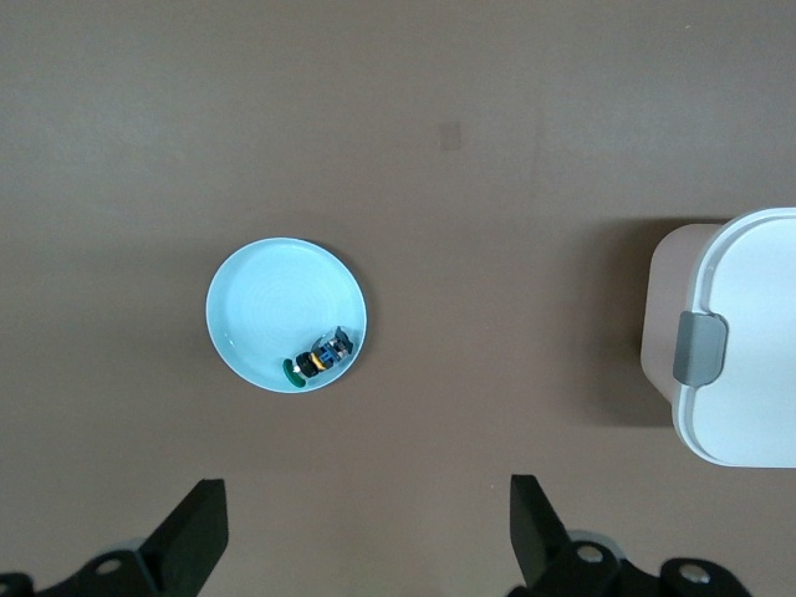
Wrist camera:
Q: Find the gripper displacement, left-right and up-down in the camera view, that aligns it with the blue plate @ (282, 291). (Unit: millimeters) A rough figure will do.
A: left 129; up 41
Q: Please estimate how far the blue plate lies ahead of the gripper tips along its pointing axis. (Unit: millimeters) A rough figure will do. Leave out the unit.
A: 402
